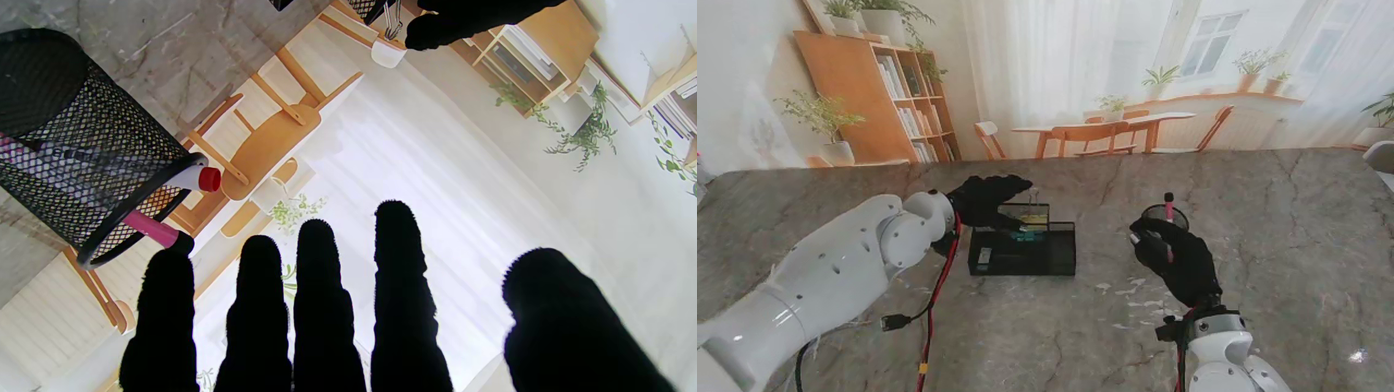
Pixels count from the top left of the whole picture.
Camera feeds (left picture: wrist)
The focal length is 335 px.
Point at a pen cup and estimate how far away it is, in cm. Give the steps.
Location: (62, 143)
Opposite edges: (13, 198), (118, 86)
Size in the image = sqrt((118 - 13)**2 + (198 - 86)**2) = 154 px
Actual size ~ 7.8 cm
Distance = focal length * actual size / size in the image = 335 * 7.8 / 154 = 17.0 cm
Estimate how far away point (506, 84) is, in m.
0.514
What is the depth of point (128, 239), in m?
0.218
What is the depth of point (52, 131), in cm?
17.3
